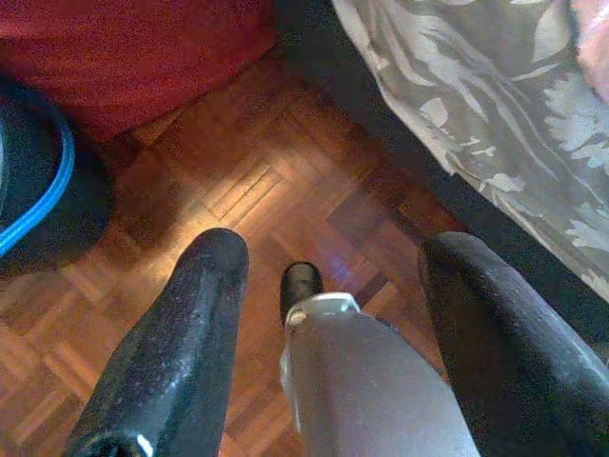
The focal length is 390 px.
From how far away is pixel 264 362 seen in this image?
640mm

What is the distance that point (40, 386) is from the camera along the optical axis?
63.1 centimetres

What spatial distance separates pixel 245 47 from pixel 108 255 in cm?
41.1

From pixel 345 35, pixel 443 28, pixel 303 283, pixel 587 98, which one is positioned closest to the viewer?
pixel 587 98

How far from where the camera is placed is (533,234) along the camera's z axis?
1.428 feet

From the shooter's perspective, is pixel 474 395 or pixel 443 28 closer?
pixel 474 395

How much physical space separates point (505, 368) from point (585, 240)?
0.39 metres

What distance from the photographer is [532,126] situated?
315 millimetres

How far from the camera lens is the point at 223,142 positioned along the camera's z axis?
65.1 cm

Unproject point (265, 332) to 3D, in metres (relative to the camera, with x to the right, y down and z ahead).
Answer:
(-0.066, 0.175, 0.643)

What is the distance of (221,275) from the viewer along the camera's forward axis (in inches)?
2.96

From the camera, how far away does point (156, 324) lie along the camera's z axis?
62 millimetres

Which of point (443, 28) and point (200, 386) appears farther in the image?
point (443, 28)

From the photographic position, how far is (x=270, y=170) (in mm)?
654

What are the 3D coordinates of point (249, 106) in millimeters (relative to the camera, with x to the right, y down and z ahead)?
(-95, -212, 654)

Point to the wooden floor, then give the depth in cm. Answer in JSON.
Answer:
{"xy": [267, 190], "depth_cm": 65.6}

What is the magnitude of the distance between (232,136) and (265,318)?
315 millimetres

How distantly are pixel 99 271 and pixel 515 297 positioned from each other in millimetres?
694
